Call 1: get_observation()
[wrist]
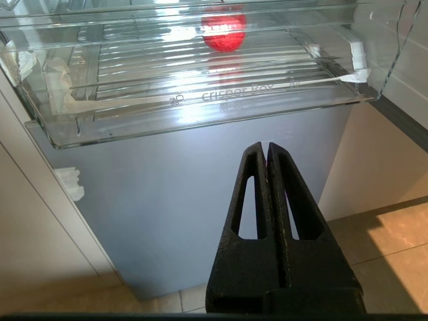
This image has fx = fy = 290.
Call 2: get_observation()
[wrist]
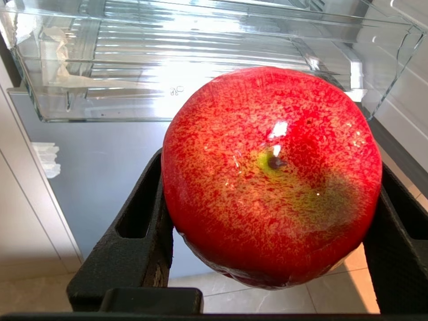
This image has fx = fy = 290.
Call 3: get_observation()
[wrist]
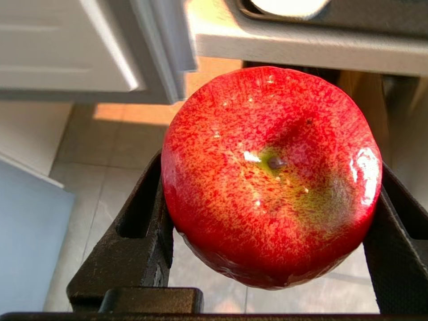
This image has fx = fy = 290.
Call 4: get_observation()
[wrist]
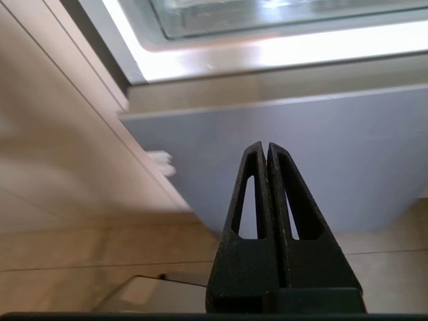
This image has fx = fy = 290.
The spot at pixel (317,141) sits 49.4cm from the camera.
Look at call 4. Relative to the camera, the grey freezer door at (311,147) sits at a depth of 50.8cm.
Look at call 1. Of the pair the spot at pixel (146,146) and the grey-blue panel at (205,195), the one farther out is the grey-blue panel at (205,195).
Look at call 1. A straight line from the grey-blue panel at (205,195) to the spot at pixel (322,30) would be 43.7cm long.
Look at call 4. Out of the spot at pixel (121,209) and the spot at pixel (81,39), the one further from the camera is the spot at pixel (121,209).
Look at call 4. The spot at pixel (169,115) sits 43.8cm from the camera.
